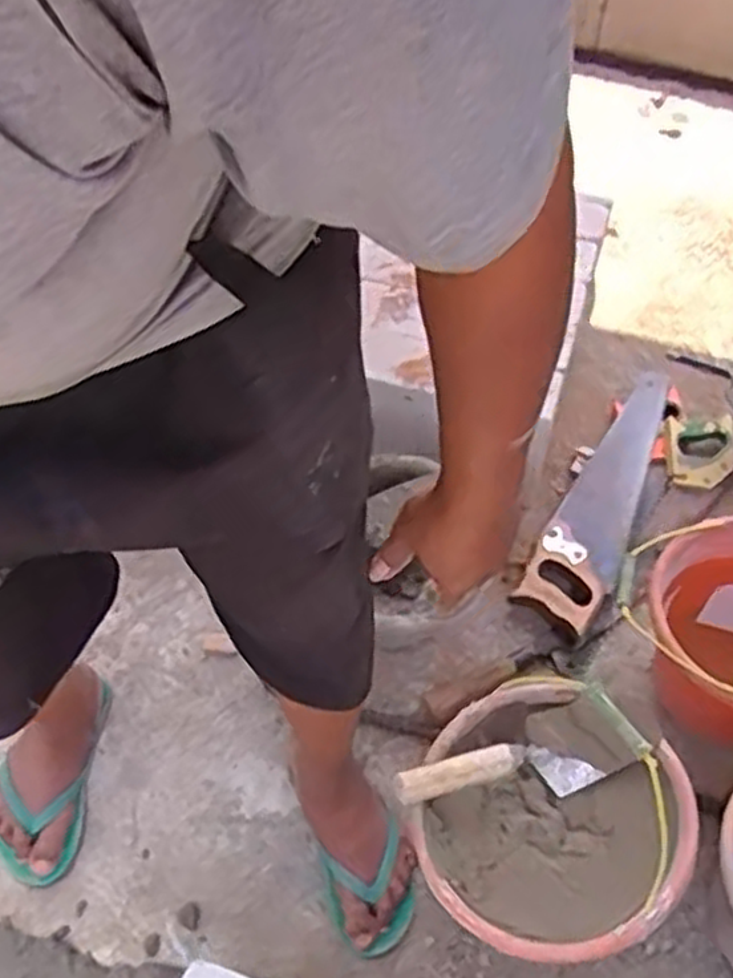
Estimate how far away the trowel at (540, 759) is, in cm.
94.2
